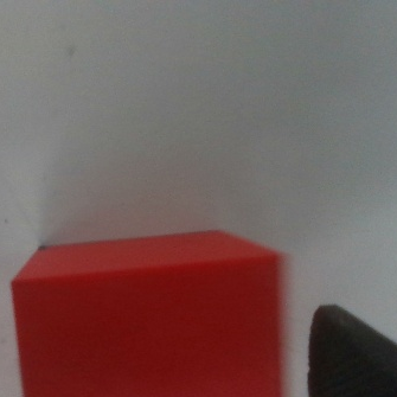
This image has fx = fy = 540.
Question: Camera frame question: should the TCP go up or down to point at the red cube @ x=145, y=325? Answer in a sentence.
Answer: In the camera picture, the jaws need to travel toward the red cube @ x=145, y=325 by going up.

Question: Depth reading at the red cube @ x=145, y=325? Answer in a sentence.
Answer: The red cube @ x=145, y=325 is at a depth of 108 millimeters.

